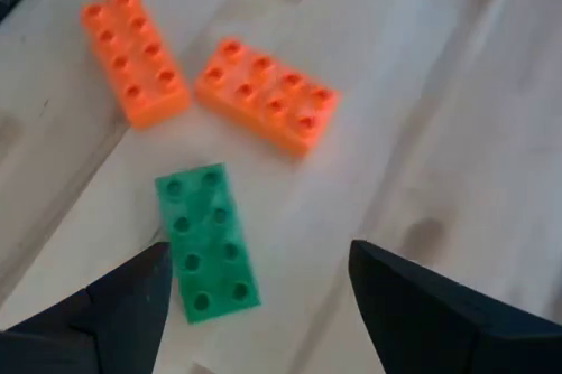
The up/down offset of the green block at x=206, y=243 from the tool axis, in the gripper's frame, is 2.2 cm down.
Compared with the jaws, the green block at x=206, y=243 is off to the left.
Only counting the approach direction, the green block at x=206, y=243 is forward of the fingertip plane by 4.7 cm.
